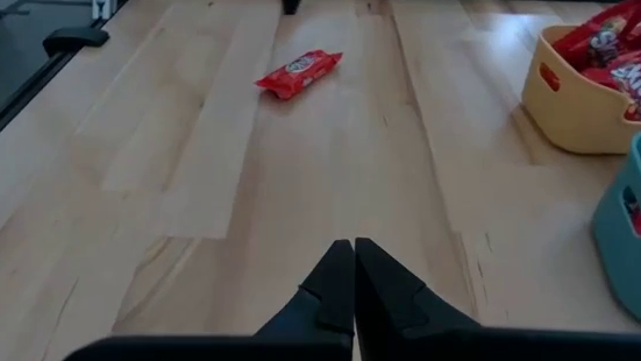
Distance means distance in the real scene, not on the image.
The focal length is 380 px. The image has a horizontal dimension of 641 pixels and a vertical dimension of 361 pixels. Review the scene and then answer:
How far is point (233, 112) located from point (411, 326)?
0.924ft

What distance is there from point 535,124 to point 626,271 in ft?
0.51

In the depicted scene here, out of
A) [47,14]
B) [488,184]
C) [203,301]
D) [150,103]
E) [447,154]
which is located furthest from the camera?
[47,14]

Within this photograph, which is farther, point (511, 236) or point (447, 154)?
point (447, 154)

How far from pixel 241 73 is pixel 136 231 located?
7.51 inches

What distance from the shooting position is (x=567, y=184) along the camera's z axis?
26.9 cm

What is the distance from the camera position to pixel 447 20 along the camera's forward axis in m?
0.46

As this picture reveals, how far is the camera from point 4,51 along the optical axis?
80.73 inches

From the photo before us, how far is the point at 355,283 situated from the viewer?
0.268ft

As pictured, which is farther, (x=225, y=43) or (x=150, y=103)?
(x=225, y=43)

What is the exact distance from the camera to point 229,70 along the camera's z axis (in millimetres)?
363

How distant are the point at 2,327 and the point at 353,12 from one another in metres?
0.45

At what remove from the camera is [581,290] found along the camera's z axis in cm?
21.0

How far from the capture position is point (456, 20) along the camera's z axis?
0.47 m

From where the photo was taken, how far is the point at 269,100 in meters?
0.33

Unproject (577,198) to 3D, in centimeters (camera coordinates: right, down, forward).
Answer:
(17.4, 1.2, 26.0)

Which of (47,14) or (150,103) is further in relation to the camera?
(47,14)

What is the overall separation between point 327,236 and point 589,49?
0.830 ft

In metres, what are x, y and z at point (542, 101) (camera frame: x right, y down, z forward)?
(0.172, -0.061, 0.300)

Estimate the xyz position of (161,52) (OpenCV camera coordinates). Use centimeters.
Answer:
(-16.3, -13.0, 38.3)

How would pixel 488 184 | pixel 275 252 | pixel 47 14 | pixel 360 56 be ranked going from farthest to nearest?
1. pixel 47 14
2. pixel 360 56
3. pixel 488 184
4. pixel 275 252

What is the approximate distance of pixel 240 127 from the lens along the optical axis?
301mm

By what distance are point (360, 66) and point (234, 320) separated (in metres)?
0.27
